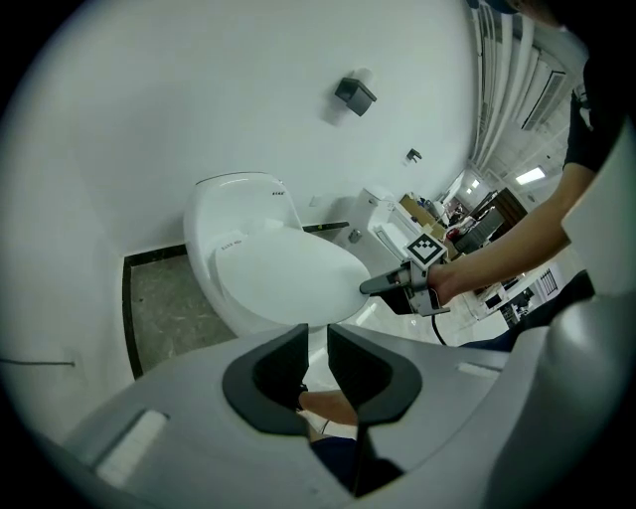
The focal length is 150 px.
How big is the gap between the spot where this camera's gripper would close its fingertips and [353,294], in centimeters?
23.1

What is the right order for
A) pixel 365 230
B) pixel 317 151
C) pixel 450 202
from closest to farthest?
pixel 317 151 → pixel 365 230 → pixel 450 202

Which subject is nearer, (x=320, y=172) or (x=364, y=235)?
(x=320, y=172)

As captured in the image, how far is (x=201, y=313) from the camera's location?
0.62 m

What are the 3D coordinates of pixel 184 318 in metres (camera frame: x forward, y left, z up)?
(0.565, 0.664, -0.334)

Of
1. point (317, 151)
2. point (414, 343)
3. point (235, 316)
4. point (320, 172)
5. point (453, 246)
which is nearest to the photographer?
point (414, 343)

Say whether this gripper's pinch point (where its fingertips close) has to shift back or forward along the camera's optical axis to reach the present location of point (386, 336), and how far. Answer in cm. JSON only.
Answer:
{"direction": "back", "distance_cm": 3.3}

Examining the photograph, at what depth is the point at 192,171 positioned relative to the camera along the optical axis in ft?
1.56

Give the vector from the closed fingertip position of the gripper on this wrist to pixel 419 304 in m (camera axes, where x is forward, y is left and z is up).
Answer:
(0.135, -0.186, -0.047)

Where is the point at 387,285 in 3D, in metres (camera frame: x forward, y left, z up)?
(0.288, -0.142, -0.070)

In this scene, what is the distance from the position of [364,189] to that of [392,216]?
2.802ft

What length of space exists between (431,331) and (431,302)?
5.393 ft

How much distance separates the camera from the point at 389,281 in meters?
0.29

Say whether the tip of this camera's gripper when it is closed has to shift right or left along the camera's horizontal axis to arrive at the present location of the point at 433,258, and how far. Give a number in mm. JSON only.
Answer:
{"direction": "right", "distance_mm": 212}

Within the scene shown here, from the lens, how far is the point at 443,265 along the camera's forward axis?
0.24 meters

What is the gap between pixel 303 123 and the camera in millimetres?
594

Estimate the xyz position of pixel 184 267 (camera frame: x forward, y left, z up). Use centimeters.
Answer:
(70.8, 78.1, -9.4)

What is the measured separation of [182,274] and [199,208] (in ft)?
2.06

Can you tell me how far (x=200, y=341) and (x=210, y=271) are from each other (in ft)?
1.60

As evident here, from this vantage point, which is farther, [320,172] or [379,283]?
[320,172]

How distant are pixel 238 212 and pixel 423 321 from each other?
1852mm

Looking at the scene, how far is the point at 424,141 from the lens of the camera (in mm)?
1222

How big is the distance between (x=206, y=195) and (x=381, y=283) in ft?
1.59

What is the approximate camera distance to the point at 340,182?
3.603ft

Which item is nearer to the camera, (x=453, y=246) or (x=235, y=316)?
(x=235, y=316)

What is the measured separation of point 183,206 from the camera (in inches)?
21.90

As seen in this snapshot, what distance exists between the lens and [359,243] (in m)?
1.21
